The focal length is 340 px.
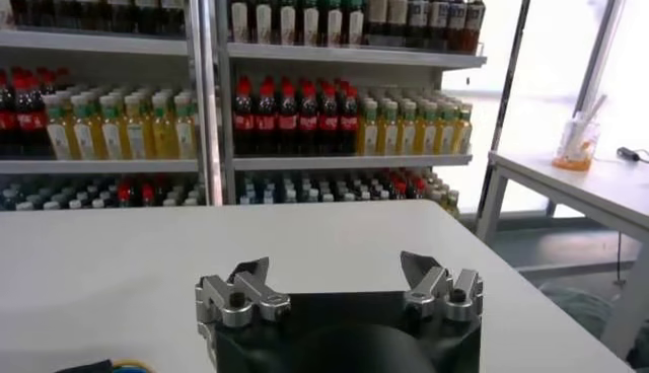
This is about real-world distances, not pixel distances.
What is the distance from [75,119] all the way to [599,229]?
303.4cm

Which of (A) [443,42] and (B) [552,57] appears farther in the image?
(B) [552,57]

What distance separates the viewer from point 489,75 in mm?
1711

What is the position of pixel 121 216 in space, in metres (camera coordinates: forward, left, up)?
(0.554, 0.344, -0.043)

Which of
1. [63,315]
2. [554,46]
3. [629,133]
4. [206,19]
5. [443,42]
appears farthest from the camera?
[629,133]

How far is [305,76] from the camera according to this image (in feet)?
4.567

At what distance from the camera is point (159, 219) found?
0.554m

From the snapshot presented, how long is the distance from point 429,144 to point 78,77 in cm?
132.8

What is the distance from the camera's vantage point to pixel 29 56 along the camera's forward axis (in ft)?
3.916

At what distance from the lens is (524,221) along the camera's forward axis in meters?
2.279

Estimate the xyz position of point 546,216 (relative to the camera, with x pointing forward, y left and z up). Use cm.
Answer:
(229.9, -149.9, -17.8)

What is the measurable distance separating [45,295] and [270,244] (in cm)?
26.7

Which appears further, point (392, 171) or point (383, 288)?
point (392, 171)

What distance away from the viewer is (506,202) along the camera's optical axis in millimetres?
2220

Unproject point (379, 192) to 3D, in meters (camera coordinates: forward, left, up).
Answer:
(1.293, -0.197, -0.006)

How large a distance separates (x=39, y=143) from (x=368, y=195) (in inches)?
42.26

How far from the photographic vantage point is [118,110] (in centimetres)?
103.6

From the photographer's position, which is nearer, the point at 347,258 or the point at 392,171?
the point at 347,258

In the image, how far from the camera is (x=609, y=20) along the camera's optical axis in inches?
71.06

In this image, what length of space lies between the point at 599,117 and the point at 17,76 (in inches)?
110.62

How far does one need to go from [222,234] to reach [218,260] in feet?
0.230

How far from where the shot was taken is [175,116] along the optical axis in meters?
1.081

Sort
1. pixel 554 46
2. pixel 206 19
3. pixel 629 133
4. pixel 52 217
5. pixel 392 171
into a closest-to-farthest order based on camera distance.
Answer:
1. pixel 52 217
2. pixel 206 19
3. pixel 392 171
4. pixel 554 46
5. pixel 629 133
